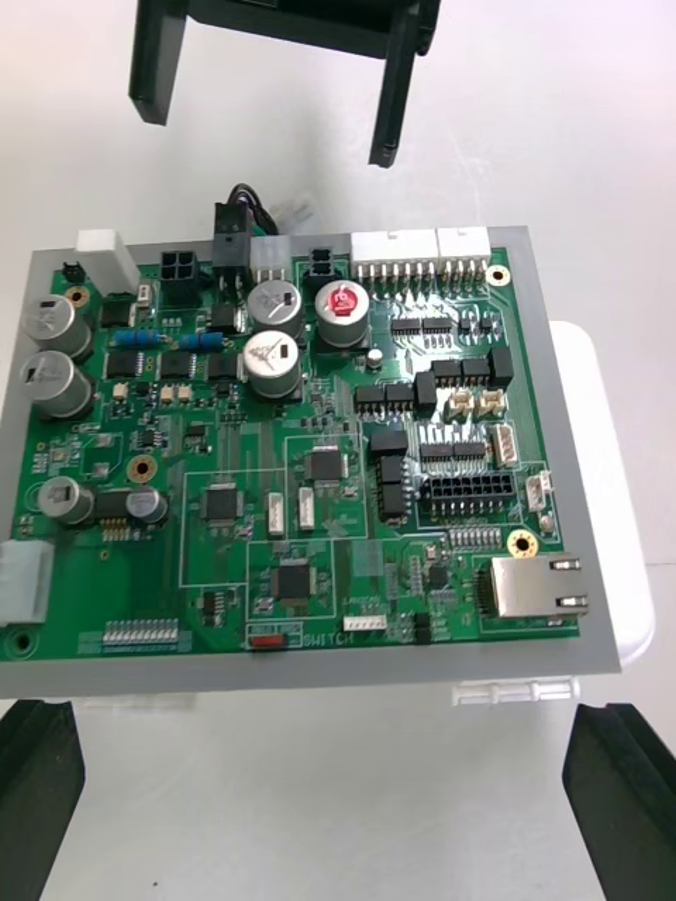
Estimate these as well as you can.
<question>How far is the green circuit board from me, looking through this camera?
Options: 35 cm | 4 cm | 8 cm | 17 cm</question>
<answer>17 cm</answer>
